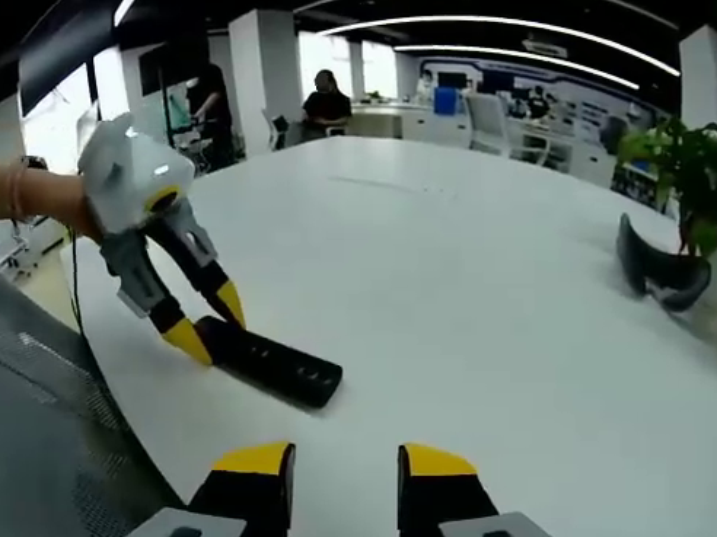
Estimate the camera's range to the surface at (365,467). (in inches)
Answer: 6.4 inches.
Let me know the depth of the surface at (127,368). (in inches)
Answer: 8.8 inches.
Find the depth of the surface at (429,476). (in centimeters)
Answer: 7.7 centimeters.
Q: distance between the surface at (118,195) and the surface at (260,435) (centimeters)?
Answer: 18.8 centimeters.
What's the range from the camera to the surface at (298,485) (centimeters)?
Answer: 15.1 centimeters.
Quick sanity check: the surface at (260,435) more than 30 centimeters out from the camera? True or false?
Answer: False.
